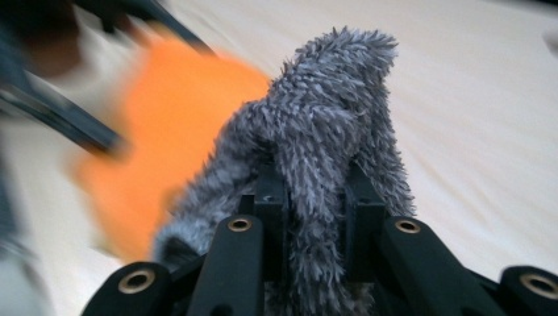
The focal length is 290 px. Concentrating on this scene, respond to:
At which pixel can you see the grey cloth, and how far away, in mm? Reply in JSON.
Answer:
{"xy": [329, 124], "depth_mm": 81}

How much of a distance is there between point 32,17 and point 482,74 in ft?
1.23

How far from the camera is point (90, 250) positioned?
193 millimetres

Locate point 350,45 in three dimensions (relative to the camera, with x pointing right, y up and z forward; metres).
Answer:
(0.022, 0.035, 0.089)

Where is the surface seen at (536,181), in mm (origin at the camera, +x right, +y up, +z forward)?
(190, -17, 209)

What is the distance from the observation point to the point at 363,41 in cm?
8.9

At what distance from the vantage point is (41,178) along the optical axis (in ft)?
0.79

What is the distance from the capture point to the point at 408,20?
0.40m

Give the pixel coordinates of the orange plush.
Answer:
(163,132)

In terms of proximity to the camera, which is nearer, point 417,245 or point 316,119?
point 417,245

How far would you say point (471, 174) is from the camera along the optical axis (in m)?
0.22

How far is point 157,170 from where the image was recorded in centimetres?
14.4

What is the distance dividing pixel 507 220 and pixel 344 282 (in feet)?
0.58

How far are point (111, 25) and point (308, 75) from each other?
0.472ft

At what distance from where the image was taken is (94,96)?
31.5cm

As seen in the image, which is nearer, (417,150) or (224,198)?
(224,198)

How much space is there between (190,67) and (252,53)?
21.6cm

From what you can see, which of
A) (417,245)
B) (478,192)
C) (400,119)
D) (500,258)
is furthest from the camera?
(400,119)

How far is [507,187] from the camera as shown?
0.21 m
